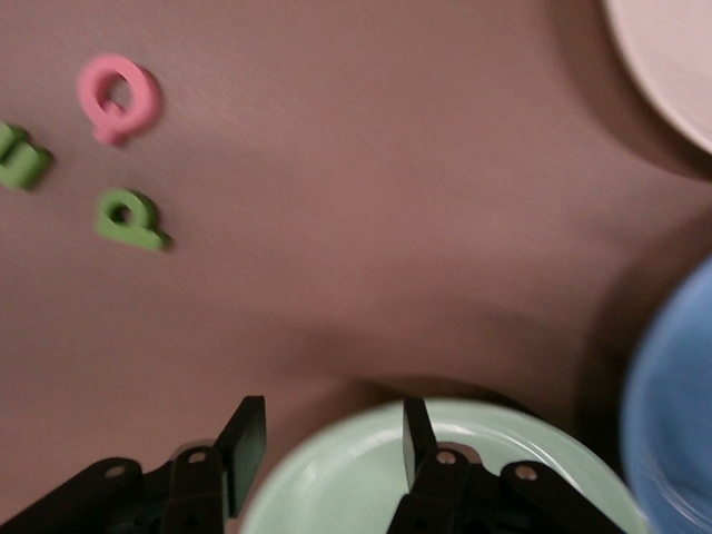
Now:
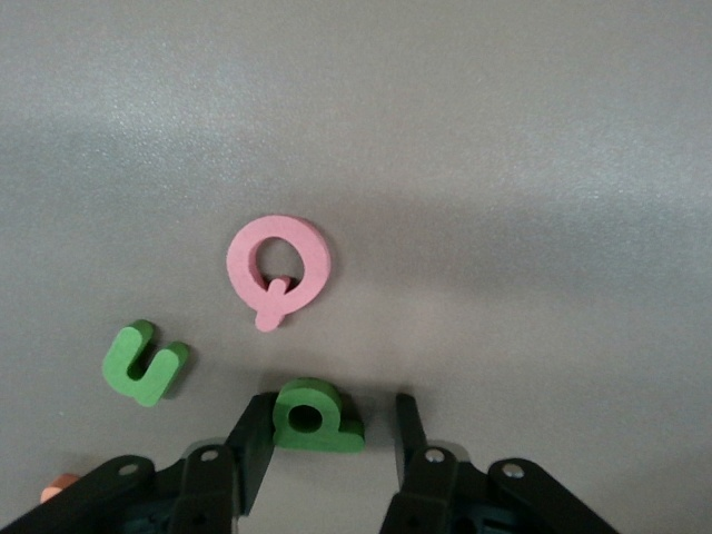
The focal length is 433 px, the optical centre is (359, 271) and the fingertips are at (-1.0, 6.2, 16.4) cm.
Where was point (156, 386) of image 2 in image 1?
[17, 173]
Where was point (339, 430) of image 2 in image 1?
[145, 229]
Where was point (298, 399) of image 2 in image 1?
[120, 199]
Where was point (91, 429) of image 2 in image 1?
out of view
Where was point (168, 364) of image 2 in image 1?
[29, 157]
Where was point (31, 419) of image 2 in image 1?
out of view
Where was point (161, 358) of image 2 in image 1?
[25, 152]
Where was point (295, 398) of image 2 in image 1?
[117, 198]
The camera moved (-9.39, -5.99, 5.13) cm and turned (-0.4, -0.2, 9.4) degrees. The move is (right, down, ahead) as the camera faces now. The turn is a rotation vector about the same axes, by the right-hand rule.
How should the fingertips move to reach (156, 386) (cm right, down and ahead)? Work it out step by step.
In image 1: (17, 173)
Lens distortion: small
With the camera's turn undone = (17, 173) rotated by (0.4, 0.2, -9.4) degrees = (7, 227)
Parallax in y = 227 - 386 = -159 px
Pixels from centre = 227 - 271 = -44 px
Depth = (focal length * move down - pixels from centre * move ahead) / parallax = (433 * (-5.99) - (-44) * 5.13) / (-159) = (-2593.67 - (-225.72)) / (-159) = -2367.95 / (-159) = 14.9 cm
Right of the camera = (x - centre x) * depth / focal length = (156 - 359) * 14.9 / 433 = -7.0 cm
Down from the camera = (y - centre y) * depth / focal length = (386 - 271) * 14.9 / 433 = 4.0 cm
From the fingertips = (right, down, depth) - fingertips = (-7.0, 4.0, 14.9) - (-1.0, 6.2, 16.4) = (-6.0, -2.2, -1.5) cm
Would closing now pinch that exact spot? no
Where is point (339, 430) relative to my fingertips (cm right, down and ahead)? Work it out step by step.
In image 1: (145, 229)
Lens distortion: small
With the camera's turn undone = (145, 229) rotated by (0.4, 0.2, -9.4) degrees = (143, 261)
Parallax in x = 143 - 339 = -196 px
Pixels from centre = 143 - 359 = -216 px
Depth = (focal length * move right - pixels from centre * move ahead) / parallax = (433 * (-9.39) - (-216) * 5.13) / (-196) = (-4065.87 - (-1108.08)) / (-196) = -2957.79 / (-196) = 15.1 cm
Right of the camera = (x - centre x) * depth / focal length = (339 - 359) * 15.1 / 433 = -0.7 cm
Down from the camera = (y - centre y) * depth / focal length = (430 - 271) * 15.1 / 433 = 5.5 cm
From the fingertips = (right, down, depth) - fingertips = (-0.7, 5.5, 15.1) - (-1.0, 6.2, 16.4) = (0.3, -0.7, -1.3) cm
Would closing now pinch that exact spot? yes
